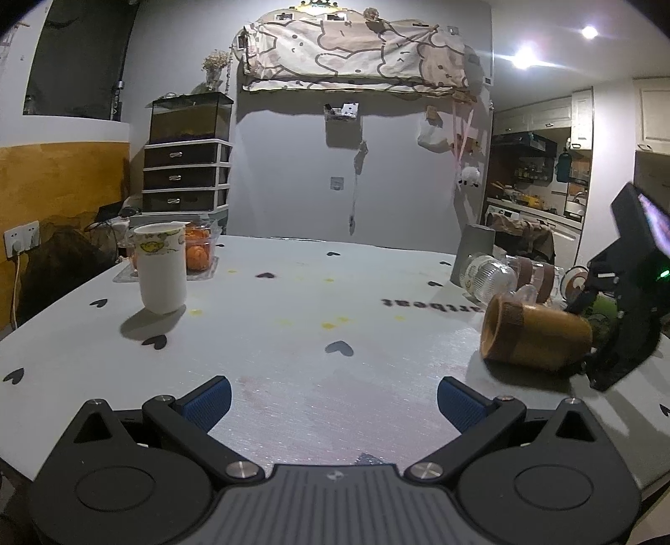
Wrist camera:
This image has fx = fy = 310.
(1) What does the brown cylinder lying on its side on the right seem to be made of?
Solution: Wood or bamboo
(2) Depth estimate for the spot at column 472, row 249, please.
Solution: 511 millimetres
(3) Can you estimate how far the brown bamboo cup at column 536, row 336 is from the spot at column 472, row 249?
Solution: 277 millimetres
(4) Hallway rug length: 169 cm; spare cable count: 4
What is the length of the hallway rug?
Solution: The hallway rug is 169 cm long.
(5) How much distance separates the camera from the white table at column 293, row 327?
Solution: 349 millimetres
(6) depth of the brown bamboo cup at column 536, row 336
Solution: 270 millimetres
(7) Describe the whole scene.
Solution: A white table with dark heart shapes on it fills the middle of the view, with a white patterned cup on the left and a brown cylinder and other containers on the right. Behind it are a pale wall with a patterned cloth cover high up, a drawer unit with a glass tank on top, and a kitchen area to the right. Black gripper fingers with blue pads show at the bottom.
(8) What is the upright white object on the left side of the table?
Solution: It is a white cup with a printed pattern near its rim.
